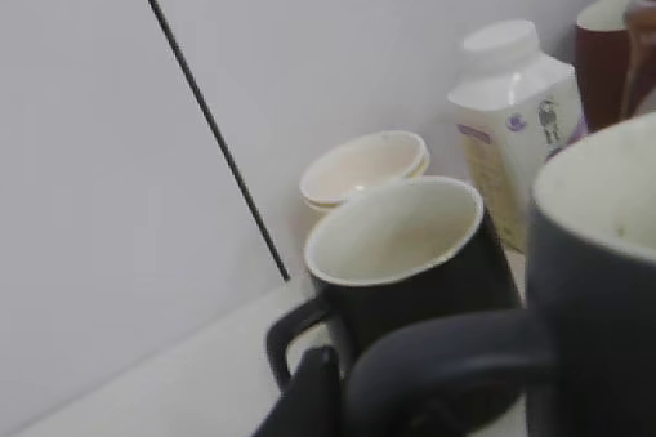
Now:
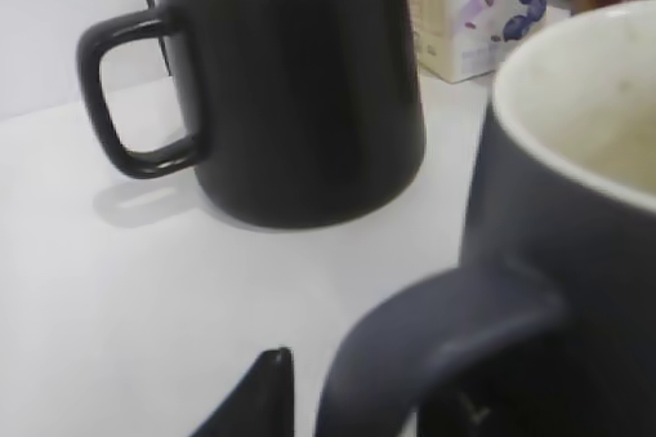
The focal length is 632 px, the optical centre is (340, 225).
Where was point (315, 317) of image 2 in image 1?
out of view
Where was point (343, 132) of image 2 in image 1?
hidden
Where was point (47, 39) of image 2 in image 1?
[190, 280]
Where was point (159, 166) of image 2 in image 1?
hidden
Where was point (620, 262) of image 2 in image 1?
on the gripper
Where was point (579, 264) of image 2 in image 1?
on the gripper
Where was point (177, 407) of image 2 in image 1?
out of view
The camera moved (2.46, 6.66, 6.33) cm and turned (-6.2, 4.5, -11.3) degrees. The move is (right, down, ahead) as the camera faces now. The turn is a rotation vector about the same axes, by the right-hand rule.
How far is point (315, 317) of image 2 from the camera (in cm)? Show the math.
Match in image 1: out of view, so can't triangulate
Estimated depth: about 18.4 cm
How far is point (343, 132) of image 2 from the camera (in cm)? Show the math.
Match in image 1: hidden, so can't triangulate
Estimated depth: about 20.4 cm
